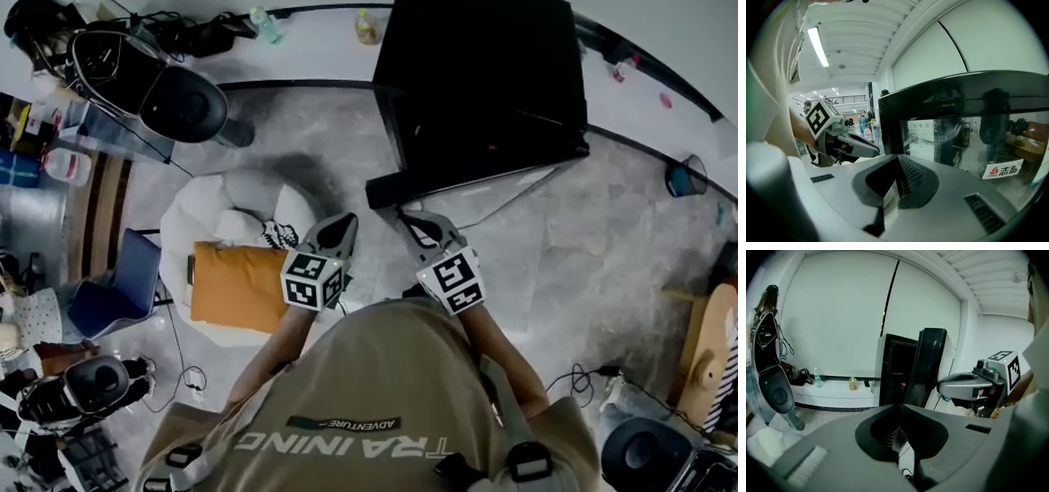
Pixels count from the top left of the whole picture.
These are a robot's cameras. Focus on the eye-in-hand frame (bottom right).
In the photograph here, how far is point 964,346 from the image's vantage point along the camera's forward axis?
4.500 feet

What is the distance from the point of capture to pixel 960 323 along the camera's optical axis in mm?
1319

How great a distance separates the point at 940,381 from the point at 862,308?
1.126 metres

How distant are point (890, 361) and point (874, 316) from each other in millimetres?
882

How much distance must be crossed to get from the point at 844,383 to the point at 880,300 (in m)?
1.249

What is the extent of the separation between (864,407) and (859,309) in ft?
4.317

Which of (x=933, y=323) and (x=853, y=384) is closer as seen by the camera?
(x=853, y=384)

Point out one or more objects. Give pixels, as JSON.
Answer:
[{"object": "swung-out door", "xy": [933, 367]}]

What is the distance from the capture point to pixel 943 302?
1027 millimetres

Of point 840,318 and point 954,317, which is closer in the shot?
point 840,318

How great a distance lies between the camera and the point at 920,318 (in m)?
1.032

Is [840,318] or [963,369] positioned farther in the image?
[963,369]

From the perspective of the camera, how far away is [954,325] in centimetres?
130.1

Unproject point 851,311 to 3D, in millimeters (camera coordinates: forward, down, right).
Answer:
(694, -729, -567)

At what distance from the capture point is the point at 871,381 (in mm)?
1136

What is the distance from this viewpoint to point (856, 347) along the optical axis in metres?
0.876

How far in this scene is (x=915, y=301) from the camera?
90.0 cm

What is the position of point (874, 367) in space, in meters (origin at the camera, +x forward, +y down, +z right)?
(1.048, -0.052, -0.327)
